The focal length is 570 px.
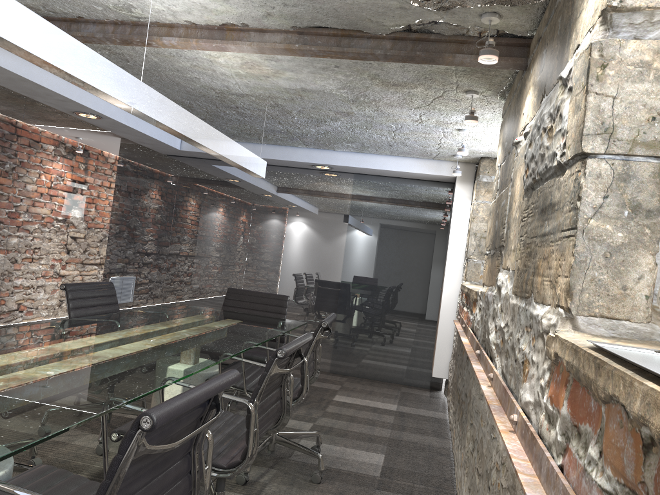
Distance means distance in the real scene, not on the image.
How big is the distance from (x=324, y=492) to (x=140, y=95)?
202 cm

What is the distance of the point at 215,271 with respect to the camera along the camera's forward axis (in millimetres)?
5970

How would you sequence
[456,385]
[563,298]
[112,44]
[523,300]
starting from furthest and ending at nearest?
[456,385] → [112,44] → [523,300] → [563,298]

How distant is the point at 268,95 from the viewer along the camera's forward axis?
371 cm

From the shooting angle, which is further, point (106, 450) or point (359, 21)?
point (359, 21)

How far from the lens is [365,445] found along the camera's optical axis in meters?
3.62

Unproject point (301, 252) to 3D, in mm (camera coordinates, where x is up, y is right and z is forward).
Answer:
(-56, -292, 5816)

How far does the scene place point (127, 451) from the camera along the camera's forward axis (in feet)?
3.50

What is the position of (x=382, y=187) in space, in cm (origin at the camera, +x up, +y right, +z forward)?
(60, 52, 567)

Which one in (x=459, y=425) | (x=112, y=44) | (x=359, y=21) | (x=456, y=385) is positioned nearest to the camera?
(x=359, y=21)

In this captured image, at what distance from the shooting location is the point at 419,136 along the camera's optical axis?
4.35m

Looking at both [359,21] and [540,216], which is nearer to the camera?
[540,216]

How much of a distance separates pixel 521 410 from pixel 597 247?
0.46m

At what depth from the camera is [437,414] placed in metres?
4.62

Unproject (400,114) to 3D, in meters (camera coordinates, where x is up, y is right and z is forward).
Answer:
(0.88, 0.47, 3.78)

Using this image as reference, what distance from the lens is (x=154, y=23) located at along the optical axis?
2.69 m

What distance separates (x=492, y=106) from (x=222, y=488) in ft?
8.20

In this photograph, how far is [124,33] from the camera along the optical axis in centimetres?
274

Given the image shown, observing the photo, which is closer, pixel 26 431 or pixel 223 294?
pixel 26 431

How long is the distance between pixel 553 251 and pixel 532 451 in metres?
0.47

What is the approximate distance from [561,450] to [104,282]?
119 inches

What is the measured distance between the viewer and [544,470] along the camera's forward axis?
1.06 meters

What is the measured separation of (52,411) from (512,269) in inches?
59.7
